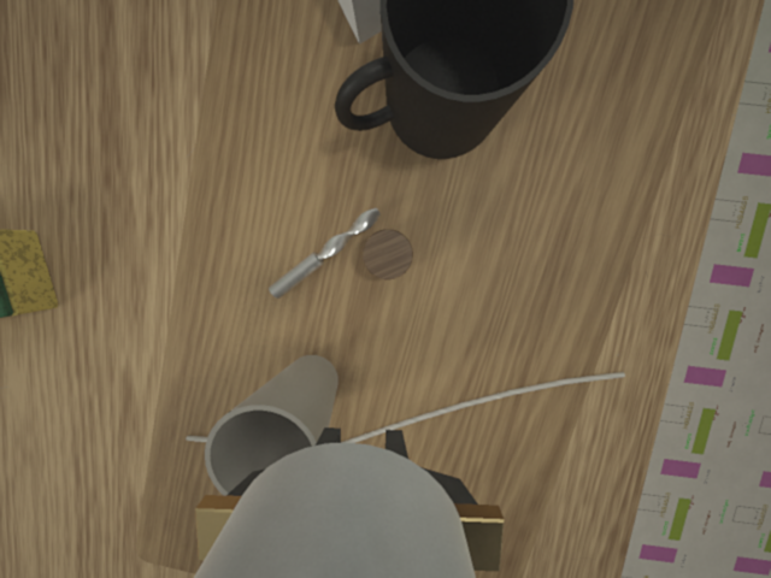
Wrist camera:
* **the drill bit lateral position vs fingertips:** left: 4.1 cm
* **hand lateral shift for the cup seen at <271, 430>:** left: 7.6 cm
* **L/R of the mug seen at <457, 64> w.r.t. gripper:** right
